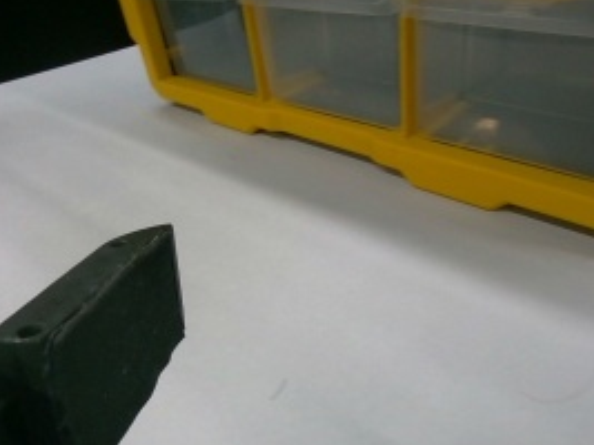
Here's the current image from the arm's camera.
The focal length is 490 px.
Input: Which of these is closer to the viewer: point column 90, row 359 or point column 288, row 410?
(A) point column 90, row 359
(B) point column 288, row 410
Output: A
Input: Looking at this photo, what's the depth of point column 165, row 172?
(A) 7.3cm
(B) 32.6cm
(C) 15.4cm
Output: B
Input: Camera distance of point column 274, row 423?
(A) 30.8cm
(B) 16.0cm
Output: B
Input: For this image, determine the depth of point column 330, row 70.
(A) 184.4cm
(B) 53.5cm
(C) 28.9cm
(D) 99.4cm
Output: C
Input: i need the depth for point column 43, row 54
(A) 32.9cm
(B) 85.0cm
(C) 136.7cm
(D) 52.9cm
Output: C
